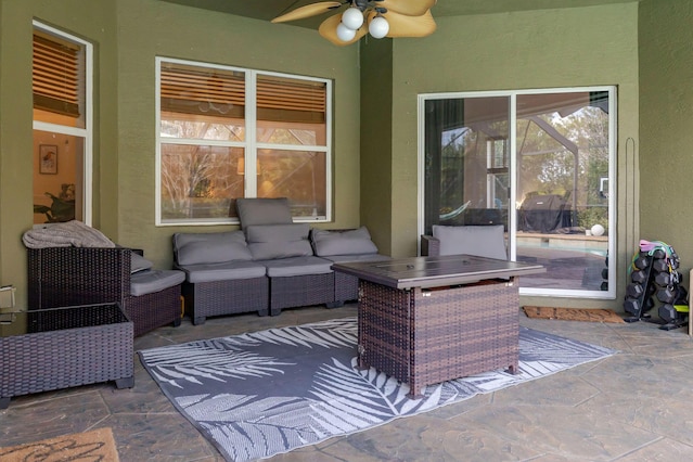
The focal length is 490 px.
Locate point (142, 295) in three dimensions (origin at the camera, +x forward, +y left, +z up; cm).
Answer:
(392, 162, -51)

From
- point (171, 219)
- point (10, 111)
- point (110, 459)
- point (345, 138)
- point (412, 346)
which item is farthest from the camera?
point (345, 138)

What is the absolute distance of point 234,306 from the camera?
4.69 metres

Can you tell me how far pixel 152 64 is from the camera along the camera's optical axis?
5.21m

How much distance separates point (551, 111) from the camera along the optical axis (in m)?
5.33

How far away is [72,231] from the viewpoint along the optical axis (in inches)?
153

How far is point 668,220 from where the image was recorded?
188 inches

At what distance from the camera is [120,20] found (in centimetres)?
501

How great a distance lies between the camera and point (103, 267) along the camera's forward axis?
12.0 feet

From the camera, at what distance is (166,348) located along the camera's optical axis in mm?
3792

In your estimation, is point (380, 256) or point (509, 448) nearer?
point (509, 448)

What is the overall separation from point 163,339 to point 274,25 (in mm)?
3853

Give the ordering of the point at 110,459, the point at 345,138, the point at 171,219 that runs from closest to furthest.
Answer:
the point at 110,459
the point at 171,219
the point at 345,138

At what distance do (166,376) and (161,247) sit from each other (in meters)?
2.44

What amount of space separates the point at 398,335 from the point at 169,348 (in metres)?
1.91

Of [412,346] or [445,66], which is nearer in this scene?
[412,346]

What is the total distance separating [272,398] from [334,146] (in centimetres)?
411

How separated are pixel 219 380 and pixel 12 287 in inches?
75.5

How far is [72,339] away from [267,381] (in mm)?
1145

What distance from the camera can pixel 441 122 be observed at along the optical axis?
5.70m

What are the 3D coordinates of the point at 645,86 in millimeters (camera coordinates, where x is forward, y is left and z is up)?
(4935, -2989, 1446)

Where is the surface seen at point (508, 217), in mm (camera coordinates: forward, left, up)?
(5463, -1786, 150)
